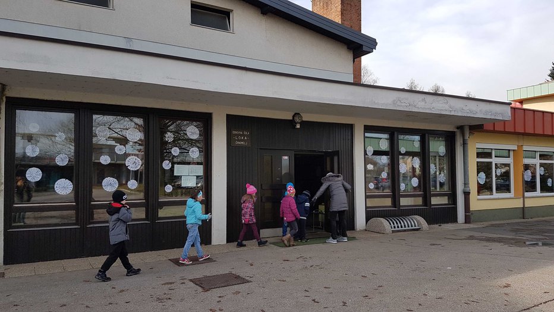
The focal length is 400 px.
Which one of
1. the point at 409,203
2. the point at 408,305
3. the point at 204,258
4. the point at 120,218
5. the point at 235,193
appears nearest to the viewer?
the point at 408,305

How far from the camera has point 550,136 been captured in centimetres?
1589

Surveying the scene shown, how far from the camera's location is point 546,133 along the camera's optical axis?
47.9 ft

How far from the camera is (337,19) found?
1633cm

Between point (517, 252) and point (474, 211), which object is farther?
point (474, 211)

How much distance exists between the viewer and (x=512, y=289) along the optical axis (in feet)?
18.5

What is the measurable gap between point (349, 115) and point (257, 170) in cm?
310

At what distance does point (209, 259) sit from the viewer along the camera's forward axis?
25.2ft

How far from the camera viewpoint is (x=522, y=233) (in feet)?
36.0

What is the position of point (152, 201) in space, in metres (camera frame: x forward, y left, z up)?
(8.52, 2.65, -0.97)

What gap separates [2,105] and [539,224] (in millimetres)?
15063

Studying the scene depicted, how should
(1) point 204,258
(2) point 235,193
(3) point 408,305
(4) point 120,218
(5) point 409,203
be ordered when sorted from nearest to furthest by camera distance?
(3) point 408,305 → (4) point 120,218 → (1) point 204,258 → (2) point 235,193 → (5) point 409,203

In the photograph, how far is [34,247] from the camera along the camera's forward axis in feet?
24.4

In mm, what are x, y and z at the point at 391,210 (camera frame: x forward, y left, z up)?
(12000, -3424, -1627)

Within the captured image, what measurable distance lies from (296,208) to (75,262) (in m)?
4.68

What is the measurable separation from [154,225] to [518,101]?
73.7 feet

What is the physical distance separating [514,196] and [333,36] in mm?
9061

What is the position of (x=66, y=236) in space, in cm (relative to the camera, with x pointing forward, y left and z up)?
(767, 403, -154)

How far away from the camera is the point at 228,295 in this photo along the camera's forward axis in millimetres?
5430

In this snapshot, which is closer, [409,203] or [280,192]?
[280,192]

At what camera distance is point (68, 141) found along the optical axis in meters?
7.87

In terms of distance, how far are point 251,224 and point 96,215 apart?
10.4ft

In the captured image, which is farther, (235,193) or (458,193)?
(458,193)
